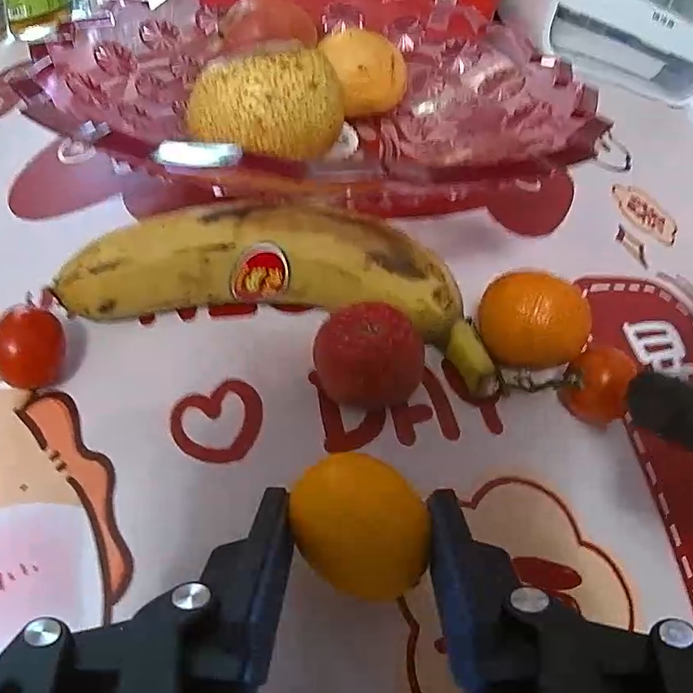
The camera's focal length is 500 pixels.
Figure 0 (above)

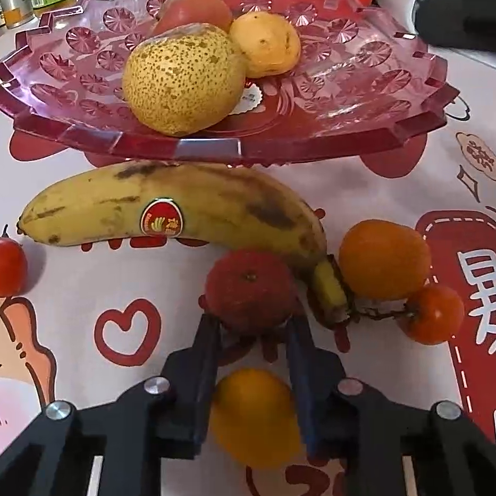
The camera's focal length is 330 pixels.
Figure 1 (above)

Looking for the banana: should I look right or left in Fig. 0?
Left.

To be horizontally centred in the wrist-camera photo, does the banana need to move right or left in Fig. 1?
Right.

